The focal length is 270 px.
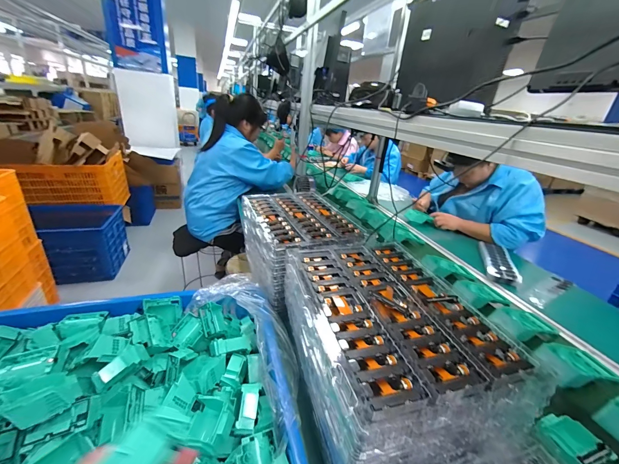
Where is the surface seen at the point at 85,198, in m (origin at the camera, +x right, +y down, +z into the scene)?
(-1.796, -0.271, 2.182)

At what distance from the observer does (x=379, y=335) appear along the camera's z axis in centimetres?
39.1

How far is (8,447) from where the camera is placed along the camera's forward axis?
0.367 meters

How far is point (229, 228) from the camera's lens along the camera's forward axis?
1.602 m

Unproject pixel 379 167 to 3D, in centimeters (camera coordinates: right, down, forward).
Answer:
(40.6, -37.3, 157.5)

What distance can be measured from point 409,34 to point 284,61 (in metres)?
0.856

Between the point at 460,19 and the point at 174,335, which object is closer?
the point at 174,335

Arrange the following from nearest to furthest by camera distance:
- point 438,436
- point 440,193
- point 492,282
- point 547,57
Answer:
1. point 438,436
2. point 547,57
3. point 492,282
4. point 440,193

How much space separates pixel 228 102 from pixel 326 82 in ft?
1.833

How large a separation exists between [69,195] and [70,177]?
0.172 meters

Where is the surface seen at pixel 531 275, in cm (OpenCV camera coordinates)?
(88.5, 17.5, 108.4)

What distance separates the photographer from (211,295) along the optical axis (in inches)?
26.49

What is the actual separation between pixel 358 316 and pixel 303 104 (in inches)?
46.78

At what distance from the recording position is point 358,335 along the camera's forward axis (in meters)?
0.389

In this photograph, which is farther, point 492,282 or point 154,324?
point 492,282

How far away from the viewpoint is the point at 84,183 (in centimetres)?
209.3

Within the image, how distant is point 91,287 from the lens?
6.669 ft

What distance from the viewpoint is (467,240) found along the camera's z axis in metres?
1.296

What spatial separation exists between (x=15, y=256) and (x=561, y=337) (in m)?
1.901

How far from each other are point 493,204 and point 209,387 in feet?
4.506

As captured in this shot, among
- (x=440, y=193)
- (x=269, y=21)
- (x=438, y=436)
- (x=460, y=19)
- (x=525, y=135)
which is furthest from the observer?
(x=269, y=21)

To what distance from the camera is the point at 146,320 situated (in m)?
0.571

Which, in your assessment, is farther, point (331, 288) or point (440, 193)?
point (440, 193)
